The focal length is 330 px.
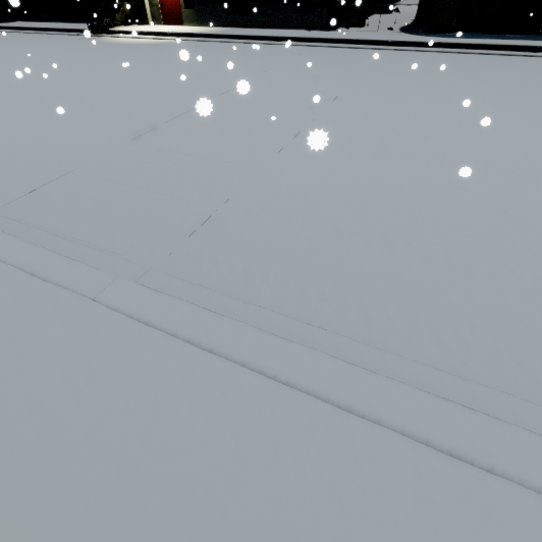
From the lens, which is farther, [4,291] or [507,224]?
[507,224]

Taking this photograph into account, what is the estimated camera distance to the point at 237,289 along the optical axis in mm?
3429

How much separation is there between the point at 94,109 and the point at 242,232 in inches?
267

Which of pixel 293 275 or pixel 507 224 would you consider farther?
pixel 507 224

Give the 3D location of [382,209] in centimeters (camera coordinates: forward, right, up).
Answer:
(460, 152, 84)

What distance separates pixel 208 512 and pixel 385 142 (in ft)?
21.4

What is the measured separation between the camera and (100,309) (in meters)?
2.84

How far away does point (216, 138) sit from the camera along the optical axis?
21.7 ft

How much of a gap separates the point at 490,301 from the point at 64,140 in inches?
308

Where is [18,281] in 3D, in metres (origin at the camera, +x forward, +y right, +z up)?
(3.08, -2.50, -0.11)

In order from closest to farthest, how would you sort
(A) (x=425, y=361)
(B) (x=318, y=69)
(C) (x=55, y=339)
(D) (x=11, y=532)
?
(D) (x=11, y=532) → (C) (x=55, y=339) → (A) (x=425, y=361) → (B) (x=318, y=69)

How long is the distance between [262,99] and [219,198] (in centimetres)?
515

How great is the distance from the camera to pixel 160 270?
362 cm

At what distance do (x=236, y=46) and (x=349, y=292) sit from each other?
15.6 m

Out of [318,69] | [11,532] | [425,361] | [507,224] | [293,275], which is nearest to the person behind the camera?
[11,532]

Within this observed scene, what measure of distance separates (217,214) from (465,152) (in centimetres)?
464

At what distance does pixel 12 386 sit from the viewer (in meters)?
2.27

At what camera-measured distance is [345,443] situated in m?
2.05

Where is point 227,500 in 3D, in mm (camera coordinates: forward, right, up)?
(1792, -248, -1295)

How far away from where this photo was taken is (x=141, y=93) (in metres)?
9.22

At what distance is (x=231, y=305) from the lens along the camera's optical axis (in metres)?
3.15

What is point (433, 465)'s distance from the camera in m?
1.97

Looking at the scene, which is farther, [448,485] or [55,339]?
[55,339]
